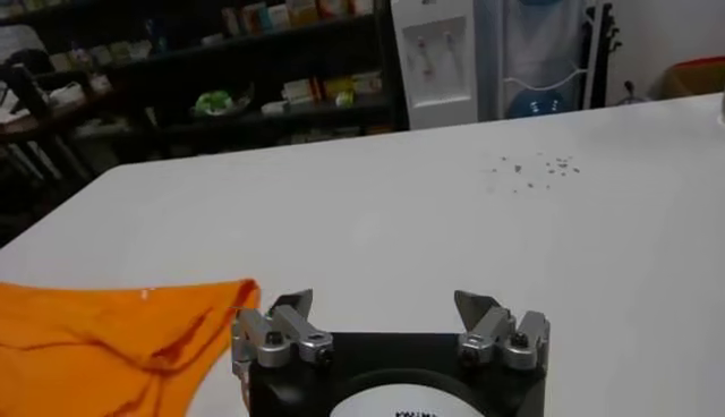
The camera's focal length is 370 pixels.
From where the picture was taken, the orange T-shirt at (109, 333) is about 0.41 metres away.
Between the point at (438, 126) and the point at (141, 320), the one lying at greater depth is the point at (438, 126).
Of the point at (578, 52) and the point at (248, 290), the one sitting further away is the point at (578, 52).
